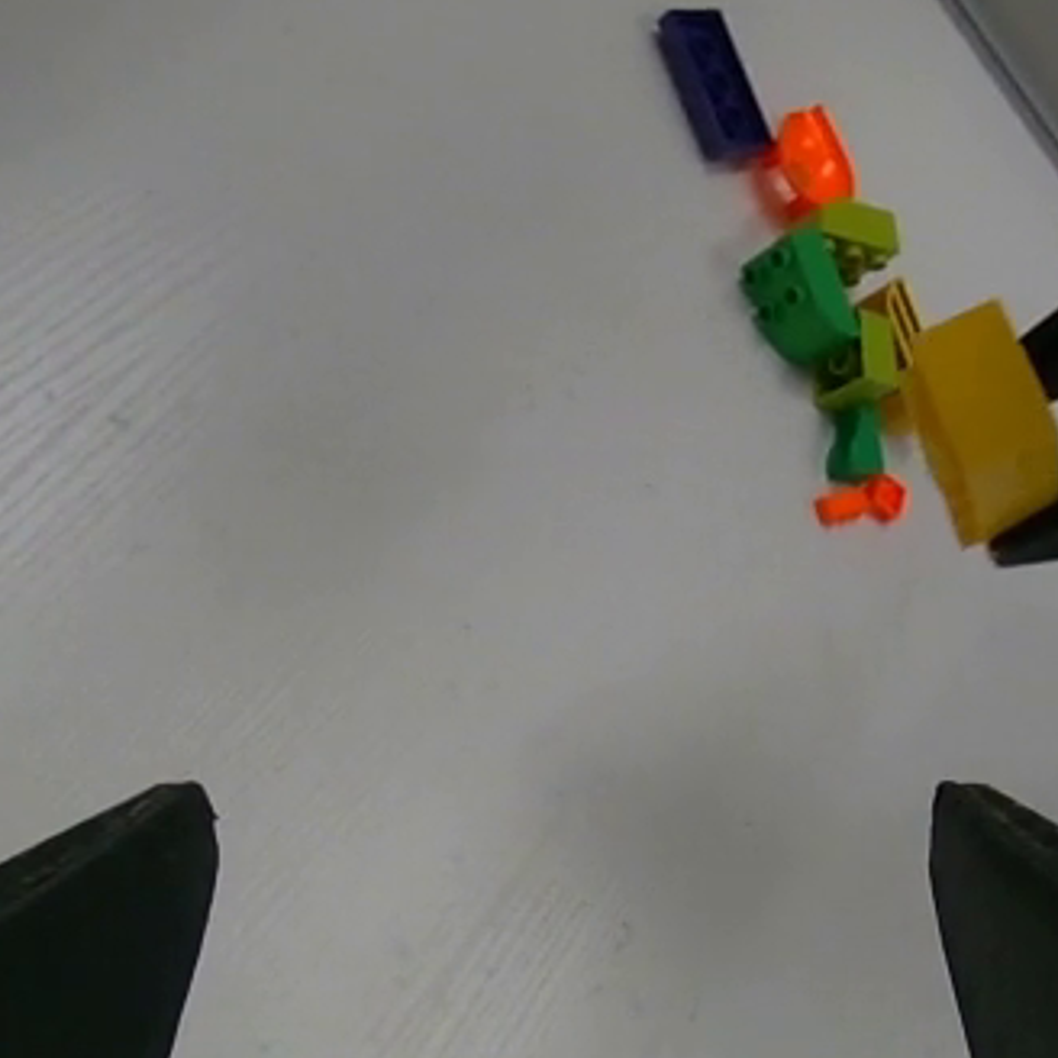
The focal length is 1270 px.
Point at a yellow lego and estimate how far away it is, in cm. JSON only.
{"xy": [972, 388], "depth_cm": 24.6}
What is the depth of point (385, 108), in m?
0.441
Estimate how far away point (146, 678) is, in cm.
35.4
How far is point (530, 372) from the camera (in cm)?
45.3
